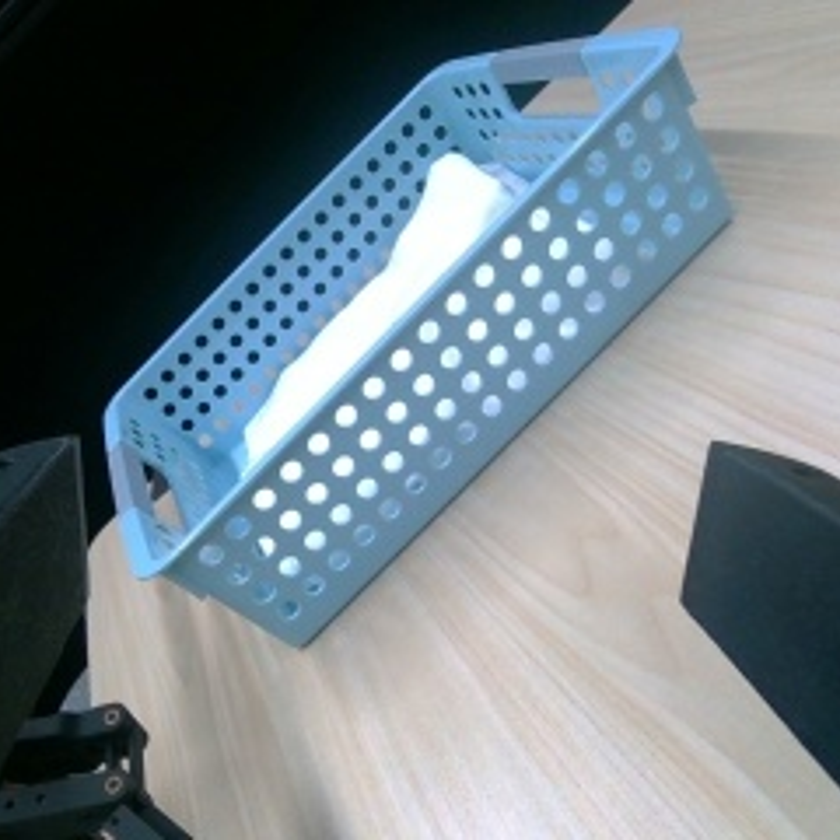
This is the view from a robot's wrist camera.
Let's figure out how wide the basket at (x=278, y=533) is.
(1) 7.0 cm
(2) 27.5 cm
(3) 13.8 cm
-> (2)
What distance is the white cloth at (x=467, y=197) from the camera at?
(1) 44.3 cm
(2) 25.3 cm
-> (1)
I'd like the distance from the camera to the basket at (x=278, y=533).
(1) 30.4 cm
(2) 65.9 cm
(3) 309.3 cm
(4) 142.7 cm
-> (1)
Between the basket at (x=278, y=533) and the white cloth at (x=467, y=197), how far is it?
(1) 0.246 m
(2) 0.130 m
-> (1)
